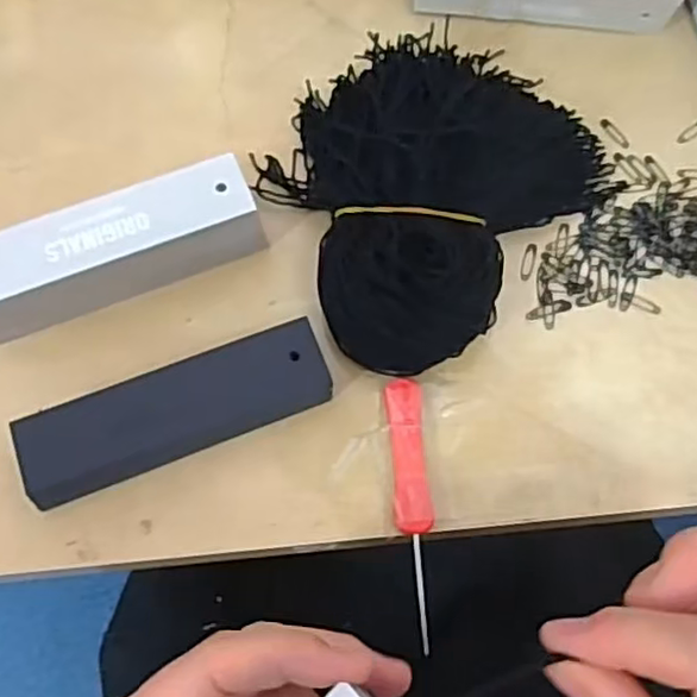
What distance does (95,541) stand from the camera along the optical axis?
30.2cm

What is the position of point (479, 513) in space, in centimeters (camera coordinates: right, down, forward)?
(5.5, 6.9, 29.9)

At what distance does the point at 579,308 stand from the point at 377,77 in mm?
142

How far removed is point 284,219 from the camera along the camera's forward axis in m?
0.355

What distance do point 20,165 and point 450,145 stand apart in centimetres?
20.8

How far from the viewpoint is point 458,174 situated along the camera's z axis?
32.6 cm

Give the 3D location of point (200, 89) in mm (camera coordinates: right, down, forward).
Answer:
(-74, -129, 388)

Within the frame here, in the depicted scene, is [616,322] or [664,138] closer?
[616,322]

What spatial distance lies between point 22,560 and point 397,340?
175 millimetres

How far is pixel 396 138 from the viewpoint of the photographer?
331 millimetres

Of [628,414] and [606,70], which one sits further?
[606,70]

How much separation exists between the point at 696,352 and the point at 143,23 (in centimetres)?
32.2

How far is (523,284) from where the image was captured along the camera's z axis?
1.110 ft

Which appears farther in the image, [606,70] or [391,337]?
[606,70]

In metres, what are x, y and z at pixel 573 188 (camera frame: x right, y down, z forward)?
(0.107, -0.074, 0.353)

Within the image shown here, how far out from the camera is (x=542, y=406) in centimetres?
31.7

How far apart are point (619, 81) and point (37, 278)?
294mm

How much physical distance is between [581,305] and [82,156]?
0.826ft

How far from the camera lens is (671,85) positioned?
381mm

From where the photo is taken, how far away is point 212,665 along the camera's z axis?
0.676 ft

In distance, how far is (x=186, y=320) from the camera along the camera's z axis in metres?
0.335
